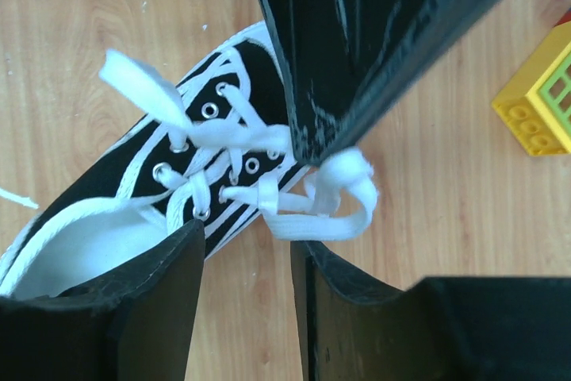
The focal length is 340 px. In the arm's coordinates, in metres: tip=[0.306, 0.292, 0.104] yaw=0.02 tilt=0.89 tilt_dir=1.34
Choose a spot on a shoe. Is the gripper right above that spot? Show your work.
Shoe: pixel (201, 164)
Going straight down, the gripper lands at: (232, 221)
Gap right in the picture ≈ -0.018 m
Gap up in the picture ≈ 0.029 m
Picture right, in the arm's axes = (cos(yaw), sin(yaw)) = (cos(0.02), sin(0.02)) = (1.000, 0.020)
Picture up, in the arm's axes = (-sin(yaw), cos(yaw)) = (-0.020, 1.000)
Move = gap right * picture right + gap up * picture up = -0.018 * (1.000, 0.020) + 0.029 * (-0.020, 1.000) = (-0.019, 0.029) m
New position = tip + move = (0.306, 0.292) + (-0.019, 0.029) = (0.287, 0.321) m
Length of the move = sqrt((-0.019)^2 + 0.029^2) = 0.035 m
Lined up (within 0.02 m)? 0.035 >= 0.02, so no
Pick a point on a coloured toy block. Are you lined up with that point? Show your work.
Coloured toy block: pixel (546, 102)
Going straight down, the gripper lands at: (232, 221)
Gap right in the picture ≈ 0.247 m
Gap up in the picture ≈ 0.080 m
Picture right, in the arm's axes = (cos(yaw), sin(yaw)) = (cos(0.02), sin(0.02)) = (1.000, 0.020)
Picture up, in the arm's axes = (-sin(yaw), cos(yaw)) = (-0.020, 1.000)
Move = gap right * picture right + gap up * picture up = 0.247 * (1.000, 0.020) + 0.080 * (-0.020, 1.000) = (0.245, 0.085) m
New position = tip + move = (0.306, 0.292) + (0.245, 0.085) = (0.551, 0.377) m
Length of the move = sqrt(0.245^2 + 0.085^2) = 0.259 m
Lined up (within 0.02 m)? 0.259 >= 0.02, so no
